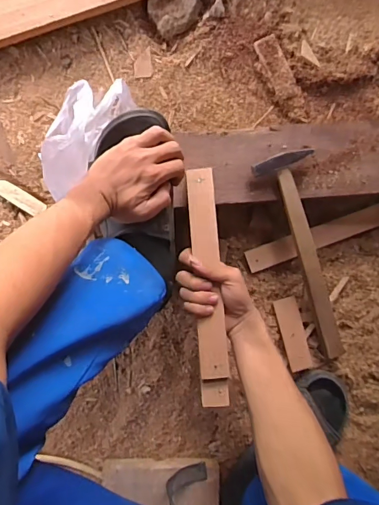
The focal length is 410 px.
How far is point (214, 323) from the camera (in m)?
0.551
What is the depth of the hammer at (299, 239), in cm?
62.4
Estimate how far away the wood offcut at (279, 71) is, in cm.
67.1
